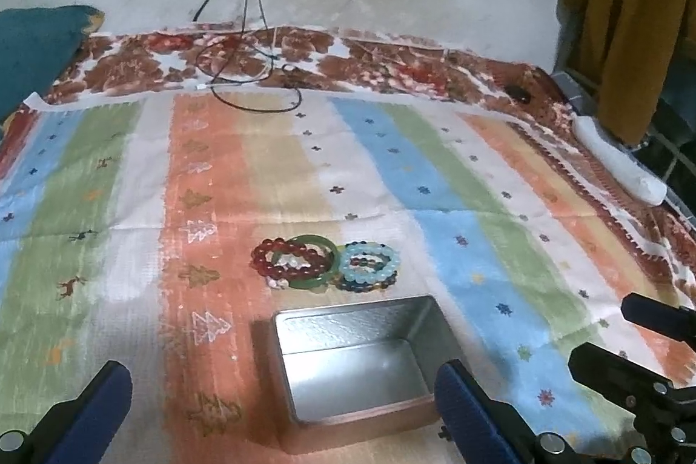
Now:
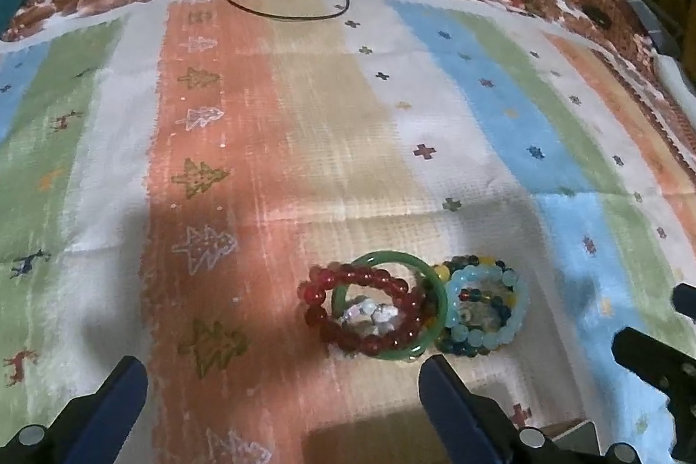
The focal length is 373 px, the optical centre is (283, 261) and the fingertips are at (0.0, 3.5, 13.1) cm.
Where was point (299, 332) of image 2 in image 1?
[250, 272]
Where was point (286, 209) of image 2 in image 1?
[246, 216]
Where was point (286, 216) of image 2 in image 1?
[246, 219]
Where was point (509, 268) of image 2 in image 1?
[388, 248]
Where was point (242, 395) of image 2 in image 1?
[214, 297]
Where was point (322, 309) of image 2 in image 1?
[264, 258]
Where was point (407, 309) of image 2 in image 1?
[316, 264]
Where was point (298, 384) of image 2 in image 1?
[248, 295]
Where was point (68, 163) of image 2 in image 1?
[108, 186]
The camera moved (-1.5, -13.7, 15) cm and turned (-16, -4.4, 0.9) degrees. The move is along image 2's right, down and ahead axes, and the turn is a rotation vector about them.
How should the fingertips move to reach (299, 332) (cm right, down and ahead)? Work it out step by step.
Match in image 1: (250, 272)
Lens distortion: small
With the camera's turn undone = (250, 272) rotated by (16, 4.4, -0.9) degrees = (278, 166)
Disparity in y = 166 − 332 = -166 px
Pixels from centre = 166 − 261 = -95 px
Depth = (focal length × move down − pixels from centre × move ahead) / disparity = (373 × (-13.7) − (-95) × 15) / (-166) = (-5110.1 − (-1425)) / (-166) = -3685.1 / (-166) = 22.2 cm
Right of the camera = (x − centre x) × depth / focal length = (299 − 283) × 22.2 / 373 = 1.0 cm
Down from the camera = (y − centre y) × depth / focal length = (332 − 261) × 22.2 / 373 = 4.2 cm
From the fingertips = (right, down, depth) − fingertips = (1.0, 4.2, 22.2) − (0.0, 3.5, 13.1) = (1.0, 0.7, 9.1) cm
Between the fingers? no
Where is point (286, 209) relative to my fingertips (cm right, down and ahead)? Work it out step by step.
Match in image 1: (246, 216)
Lens distortion: small
With the camera's turn undone = (246, 216) rotated by (16, 4.4, -0.9) degrees = (272, 105)
Disparity in y = 105 − 209 = -104 px
Pixels from centre = 105 − 261 = -156 px
Depth = (focal length × move down − pixels from centre × move ahead) / disparity = (373 × (-13.7) − (-156) × 15) / (-104) = (-5110.1 − (-2340)) / (-104) = -2770.1 / (-104) = 26.6 cm
Right of the camera = (x − centre x) × depth / focal length = (286 − 283) × 26.6 / 373 = 0.2 cm
Down from the camera = (y − centre y) × depth / focal length = (209 − 261) × 26.6 / 373 = -3.7 cm
From the fingertips = (right, down, depth) − fingertips = (0.2, -3.7, 26.6) − (0.0, 3.5, 13.1) = (0.2, -7.2, 13.5) cm
Between the fingers? no
